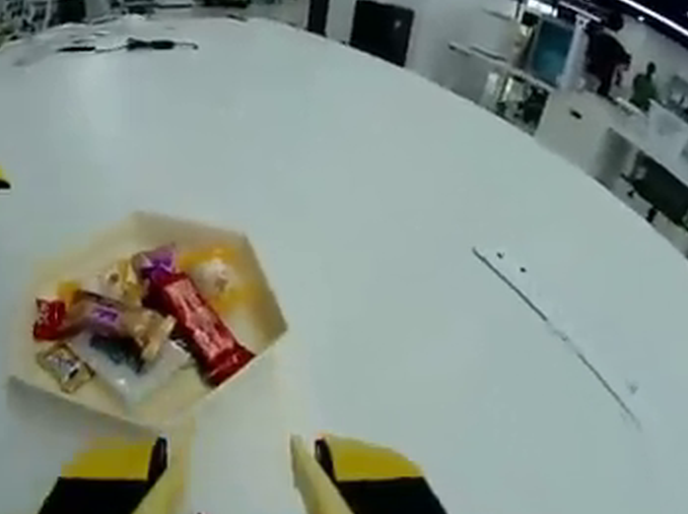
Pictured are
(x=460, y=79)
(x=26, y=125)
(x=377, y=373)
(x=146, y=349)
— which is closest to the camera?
(x=146, y=349)

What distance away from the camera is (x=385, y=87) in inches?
38.92

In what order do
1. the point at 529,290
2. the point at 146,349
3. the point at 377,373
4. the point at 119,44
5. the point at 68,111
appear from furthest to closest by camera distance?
the point at 119,44 → the point at 68,111 → the point at 529,290 → the point at 377,373 → the point at 146,349

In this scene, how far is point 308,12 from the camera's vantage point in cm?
333.5

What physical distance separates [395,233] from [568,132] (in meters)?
2.053

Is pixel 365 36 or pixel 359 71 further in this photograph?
pixel 365 36

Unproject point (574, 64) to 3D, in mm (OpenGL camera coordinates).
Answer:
(1356, 1035, -1882)

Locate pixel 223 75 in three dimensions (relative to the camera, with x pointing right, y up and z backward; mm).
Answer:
(-250, 406, -832)

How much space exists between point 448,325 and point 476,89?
313.1cm

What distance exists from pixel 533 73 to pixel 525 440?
2.465 meters

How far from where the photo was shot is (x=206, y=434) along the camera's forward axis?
242mm

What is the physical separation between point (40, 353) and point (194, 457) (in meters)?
0.136

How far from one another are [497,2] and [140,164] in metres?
3.413

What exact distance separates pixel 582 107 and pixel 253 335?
2.335 m

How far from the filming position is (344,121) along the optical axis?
28.60 inches

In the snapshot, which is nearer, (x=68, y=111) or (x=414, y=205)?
(x=414, y=205)

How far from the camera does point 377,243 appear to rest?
1.477 ft

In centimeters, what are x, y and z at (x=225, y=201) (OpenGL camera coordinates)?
(-13.1, 6.3, -45.0)

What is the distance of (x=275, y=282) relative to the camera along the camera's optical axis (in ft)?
1.209

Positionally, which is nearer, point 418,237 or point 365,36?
point 418,237

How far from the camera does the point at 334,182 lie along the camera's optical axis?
0.537 meters

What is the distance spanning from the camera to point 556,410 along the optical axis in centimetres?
32.5

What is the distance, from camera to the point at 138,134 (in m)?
0.540
